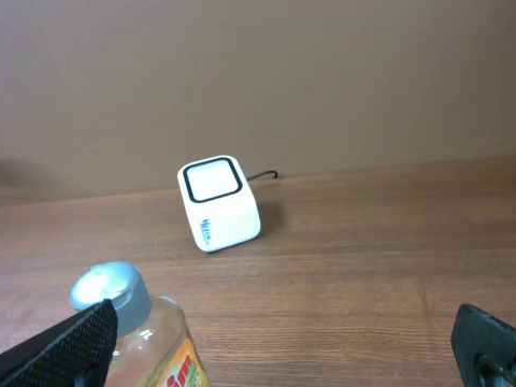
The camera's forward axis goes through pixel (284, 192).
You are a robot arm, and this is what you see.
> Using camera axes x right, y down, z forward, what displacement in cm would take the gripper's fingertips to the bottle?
[-6.3, 4.7, 7.4]
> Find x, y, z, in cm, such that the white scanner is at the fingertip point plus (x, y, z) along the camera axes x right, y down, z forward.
[-8.4, -2.1, 35.7]
